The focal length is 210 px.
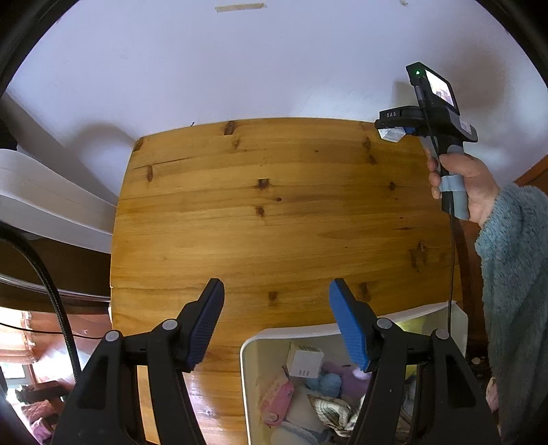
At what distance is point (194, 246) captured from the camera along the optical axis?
272 mm

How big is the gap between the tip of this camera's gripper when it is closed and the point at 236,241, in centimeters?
16.0

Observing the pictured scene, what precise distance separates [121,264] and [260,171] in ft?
0.864

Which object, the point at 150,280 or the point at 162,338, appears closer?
the point at 162,338

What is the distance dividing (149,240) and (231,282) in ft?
0.441

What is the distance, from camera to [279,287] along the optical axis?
270 millimetres

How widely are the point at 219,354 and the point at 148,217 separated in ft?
0.721

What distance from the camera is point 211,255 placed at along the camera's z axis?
0.888 ft

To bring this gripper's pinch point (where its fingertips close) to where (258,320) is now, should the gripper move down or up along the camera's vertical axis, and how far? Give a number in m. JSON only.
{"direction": "down", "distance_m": 0.084}

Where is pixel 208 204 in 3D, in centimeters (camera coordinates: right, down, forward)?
(-9.5, -3.5, 29.3)

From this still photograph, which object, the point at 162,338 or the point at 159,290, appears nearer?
the point at 162,338

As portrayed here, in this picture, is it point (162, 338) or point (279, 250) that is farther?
point (279, 250)

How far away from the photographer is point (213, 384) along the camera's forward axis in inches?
8.55

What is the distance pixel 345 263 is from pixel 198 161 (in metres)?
0.277

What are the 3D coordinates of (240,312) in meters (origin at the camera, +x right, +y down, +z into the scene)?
(-0.043, 0.108, 0.253)

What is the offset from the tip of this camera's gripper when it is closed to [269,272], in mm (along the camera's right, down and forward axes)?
(-6, 23, 144)

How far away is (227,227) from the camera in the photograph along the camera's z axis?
0.286 m

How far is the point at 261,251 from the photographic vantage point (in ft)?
0.924

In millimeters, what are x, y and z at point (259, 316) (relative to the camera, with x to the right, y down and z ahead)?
(-19, 112, 254)

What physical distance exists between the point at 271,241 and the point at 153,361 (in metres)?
0.238

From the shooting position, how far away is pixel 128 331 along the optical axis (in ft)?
0.749

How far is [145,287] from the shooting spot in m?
0.252

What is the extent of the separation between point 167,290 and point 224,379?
0.473ft

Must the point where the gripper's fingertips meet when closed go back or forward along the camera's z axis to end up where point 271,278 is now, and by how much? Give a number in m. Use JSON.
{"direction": "forward", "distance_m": 0.141}

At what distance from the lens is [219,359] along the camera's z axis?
23.0 cm
